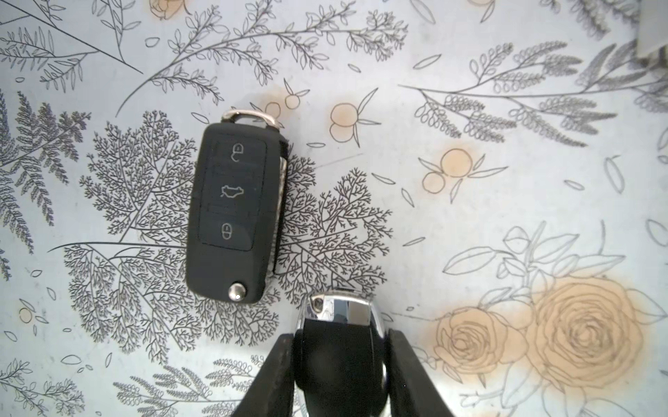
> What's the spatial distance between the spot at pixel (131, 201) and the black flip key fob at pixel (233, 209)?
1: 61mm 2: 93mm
1
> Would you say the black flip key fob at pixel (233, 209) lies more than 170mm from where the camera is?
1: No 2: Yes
1
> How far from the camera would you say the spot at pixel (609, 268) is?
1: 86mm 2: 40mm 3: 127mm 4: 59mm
1
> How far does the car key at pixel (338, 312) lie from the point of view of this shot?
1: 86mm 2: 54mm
1
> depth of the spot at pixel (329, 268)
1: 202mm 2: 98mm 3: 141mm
2
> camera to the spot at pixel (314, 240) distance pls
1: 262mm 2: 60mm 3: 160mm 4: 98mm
4
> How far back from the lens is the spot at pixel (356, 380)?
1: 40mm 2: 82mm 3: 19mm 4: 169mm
2
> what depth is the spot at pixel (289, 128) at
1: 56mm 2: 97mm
2
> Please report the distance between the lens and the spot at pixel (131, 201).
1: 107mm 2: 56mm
1
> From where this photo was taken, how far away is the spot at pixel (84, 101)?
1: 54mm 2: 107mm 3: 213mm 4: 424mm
2
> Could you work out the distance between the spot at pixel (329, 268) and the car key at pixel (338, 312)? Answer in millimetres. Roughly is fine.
17mm.
